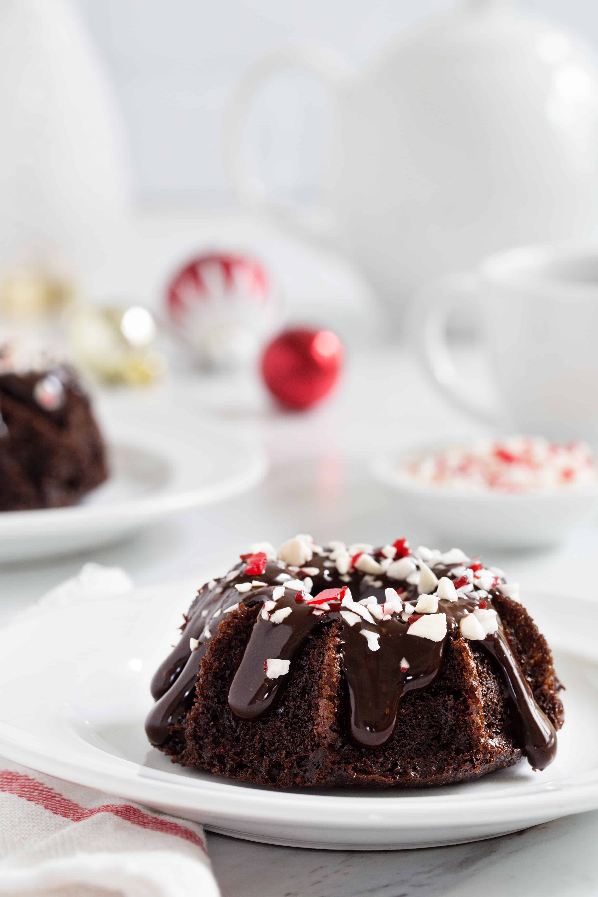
<question>Guess the length of the teapot handle at (235, 129). Answer in inches. A rough figure will do.</question>
<answer>4</answer>
<question>Say the depth of the red and white striped ornament at (223, 308). Answer in inches. A rough figure will do.</question>
<answer>34</answer>
<question>With the gripper opened to 3 inches, will the gold ornament at (117, 343) fit between the fingers?</question>
<answer>yes</answer>
<question>Would the red ornament ball go between two walls 0.8 inches apart?</question>
<answer>no</answer>
<question>Can you estimate how wide the red and white striped ornament at (223, 308) actually is? Answer in inches. A rough figure will do.</question>
<answer>2</answer>
